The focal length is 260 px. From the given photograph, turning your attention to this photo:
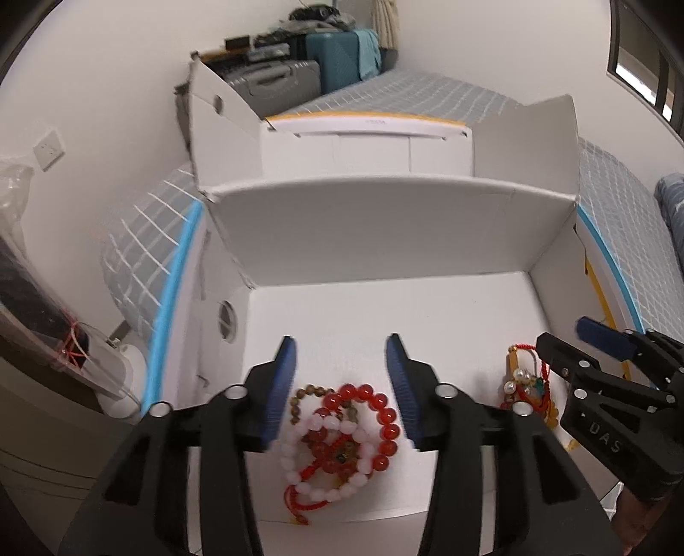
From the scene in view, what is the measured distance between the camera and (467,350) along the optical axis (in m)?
0.216

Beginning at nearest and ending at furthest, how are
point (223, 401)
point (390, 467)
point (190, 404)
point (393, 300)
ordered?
point (223, 401) → point (190, 404) → point (390, 467) → point (393, 300)

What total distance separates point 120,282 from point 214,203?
0.880 feet

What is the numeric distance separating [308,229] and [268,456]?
183mm

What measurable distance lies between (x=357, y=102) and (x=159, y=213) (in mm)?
639

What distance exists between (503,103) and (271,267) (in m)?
1.097

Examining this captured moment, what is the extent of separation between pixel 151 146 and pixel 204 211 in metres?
0.772

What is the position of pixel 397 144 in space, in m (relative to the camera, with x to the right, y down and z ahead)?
(0.088, -0.209, 0.358)

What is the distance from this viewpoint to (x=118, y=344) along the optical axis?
2.282ft

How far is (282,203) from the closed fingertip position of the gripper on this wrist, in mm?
105

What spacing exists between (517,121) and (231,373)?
0.427m

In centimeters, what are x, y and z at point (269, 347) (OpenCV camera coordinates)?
(-6.2, 5.9, 22.1)

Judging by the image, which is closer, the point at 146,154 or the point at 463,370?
the point at 463,370

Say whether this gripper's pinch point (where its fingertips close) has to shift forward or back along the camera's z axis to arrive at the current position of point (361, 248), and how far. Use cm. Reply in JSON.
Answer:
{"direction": "forward", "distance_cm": 8.7}

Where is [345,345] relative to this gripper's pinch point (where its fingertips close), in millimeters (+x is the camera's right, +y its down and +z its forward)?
(5, 21, 92)

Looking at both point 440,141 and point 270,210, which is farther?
point 440,141

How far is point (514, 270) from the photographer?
10.29 inches

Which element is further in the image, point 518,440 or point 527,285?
point 527,285

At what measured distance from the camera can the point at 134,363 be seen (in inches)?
27.47

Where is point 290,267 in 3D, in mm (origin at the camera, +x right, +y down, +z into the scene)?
(-44, -12, 231)

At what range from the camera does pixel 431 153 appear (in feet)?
1.193

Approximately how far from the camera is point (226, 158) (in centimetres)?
20.3

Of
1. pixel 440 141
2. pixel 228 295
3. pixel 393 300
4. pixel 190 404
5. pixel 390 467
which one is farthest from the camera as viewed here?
pixel 440 141

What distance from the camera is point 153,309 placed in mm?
250

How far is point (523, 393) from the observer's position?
17.5cm

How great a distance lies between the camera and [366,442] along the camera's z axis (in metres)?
0.161

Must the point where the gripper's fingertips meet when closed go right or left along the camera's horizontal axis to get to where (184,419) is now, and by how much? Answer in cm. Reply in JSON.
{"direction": "left", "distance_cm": 5.1}
